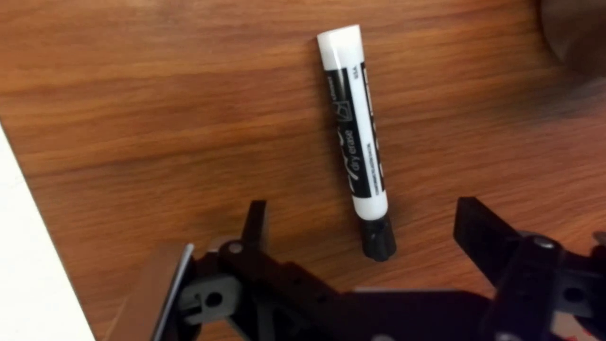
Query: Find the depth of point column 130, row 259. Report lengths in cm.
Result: Approx. 16.7 cm.
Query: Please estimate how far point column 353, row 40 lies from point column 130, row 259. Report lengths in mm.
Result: Approx. 143 mm.
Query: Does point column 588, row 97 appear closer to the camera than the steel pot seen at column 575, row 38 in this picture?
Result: No.
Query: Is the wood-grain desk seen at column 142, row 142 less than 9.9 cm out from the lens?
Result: No.
